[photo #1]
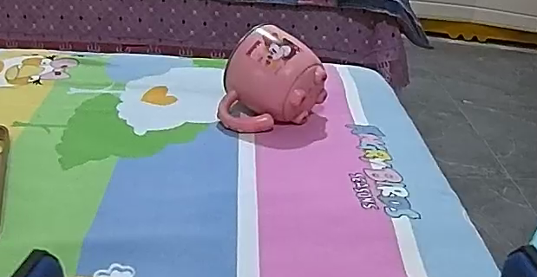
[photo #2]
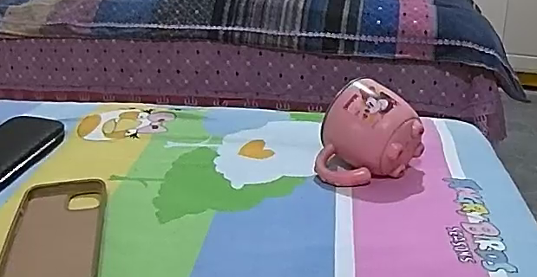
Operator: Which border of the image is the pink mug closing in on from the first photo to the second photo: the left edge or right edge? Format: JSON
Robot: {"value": "right edge"}
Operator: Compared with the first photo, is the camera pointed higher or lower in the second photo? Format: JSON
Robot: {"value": "higher"}
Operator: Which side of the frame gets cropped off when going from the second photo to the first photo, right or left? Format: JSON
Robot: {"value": "left"}
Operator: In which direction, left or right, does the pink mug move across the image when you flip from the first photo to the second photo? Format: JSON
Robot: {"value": "right"}
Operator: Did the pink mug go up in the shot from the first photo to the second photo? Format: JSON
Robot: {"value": "no"}
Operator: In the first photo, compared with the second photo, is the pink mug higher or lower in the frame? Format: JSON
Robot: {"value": "higher"}
